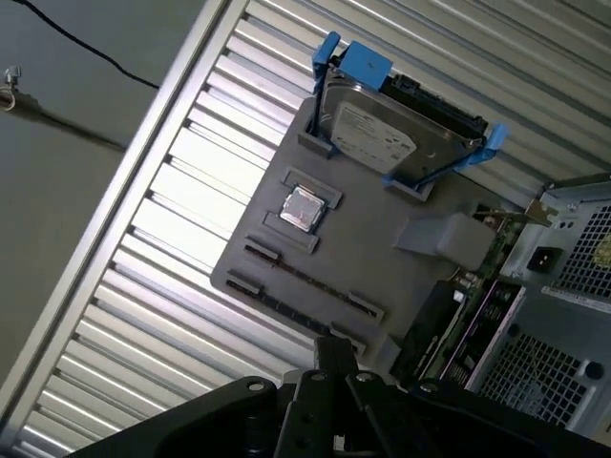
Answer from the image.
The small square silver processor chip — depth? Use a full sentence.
From the lens, the small square silver processor chip is about 35.0 cm away.
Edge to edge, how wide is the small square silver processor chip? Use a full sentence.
To fit around the small square silver processor chip, the fingers should spread 3.5 cm.
